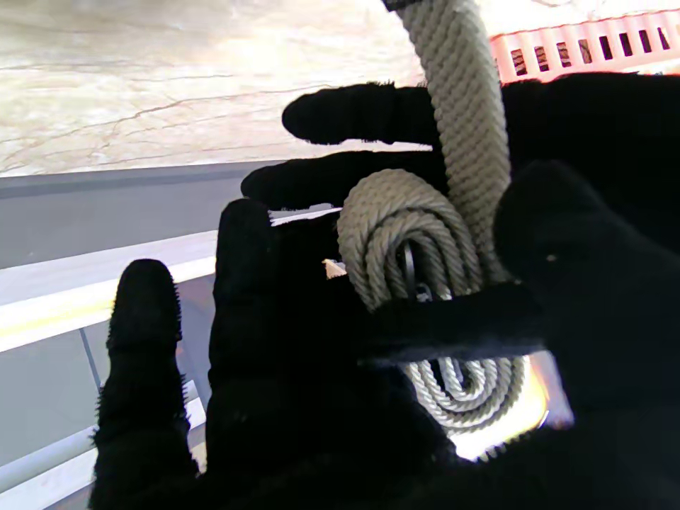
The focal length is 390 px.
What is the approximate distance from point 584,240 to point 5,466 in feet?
1.357

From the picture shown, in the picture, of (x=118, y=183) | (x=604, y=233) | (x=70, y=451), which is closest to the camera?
(x=604, y=233)

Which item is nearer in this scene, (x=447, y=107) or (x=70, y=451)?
(x=447, y=107)

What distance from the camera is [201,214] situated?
46.7 centimetres

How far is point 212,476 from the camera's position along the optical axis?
0.077 m

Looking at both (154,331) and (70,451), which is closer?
(154,331)

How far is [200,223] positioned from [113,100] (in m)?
0.214

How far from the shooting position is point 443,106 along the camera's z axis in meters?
0.126

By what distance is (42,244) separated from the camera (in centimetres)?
34.8

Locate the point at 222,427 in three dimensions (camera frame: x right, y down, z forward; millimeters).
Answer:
(-26, 38, 84)

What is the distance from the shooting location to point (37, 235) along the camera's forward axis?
0.348m

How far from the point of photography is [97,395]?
342mm

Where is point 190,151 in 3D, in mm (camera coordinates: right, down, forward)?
(-160, -111, 405)

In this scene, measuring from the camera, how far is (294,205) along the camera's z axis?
153 millimetres

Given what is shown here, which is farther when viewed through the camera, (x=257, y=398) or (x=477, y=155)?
(x=477, y=155)

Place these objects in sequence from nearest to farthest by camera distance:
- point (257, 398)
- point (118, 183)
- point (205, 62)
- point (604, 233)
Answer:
point (604, 233), point (257, 398), point (205, 62), point (118, 183)

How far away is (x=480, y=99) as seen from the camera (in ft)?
0.388

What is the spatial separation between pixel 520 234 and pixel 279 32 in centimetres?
22.3

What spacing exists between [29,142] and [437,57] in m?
0.319

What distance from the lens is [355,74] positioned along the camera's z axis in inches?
13.09

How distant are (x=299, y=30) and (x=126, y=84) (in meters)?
0.118

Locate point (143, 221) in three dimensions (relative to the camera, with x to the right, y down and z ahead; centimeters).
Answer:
(-21.9, -3.8, 41.9)

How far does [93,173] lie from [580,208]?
44.4cm
